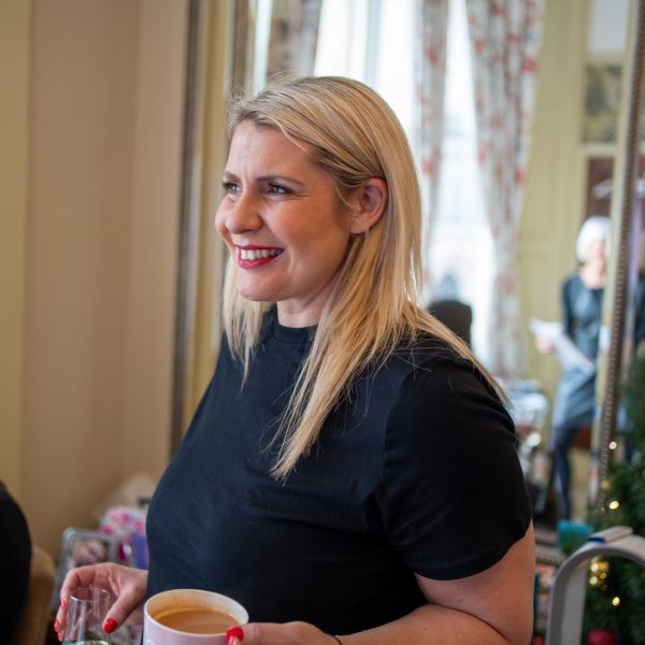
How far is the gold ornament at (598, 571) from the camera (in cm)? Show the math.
Edges: (601, 557), (596, 588)
True span ≈ 6.5 cm
Apparent span = √((601 - 596)² + (588 - 557)²) = 31 px
Focal length ≈ 800 px
Depth = focal length × true span / apparent span = 800 × 6.5 / 31 = 167.7 cm
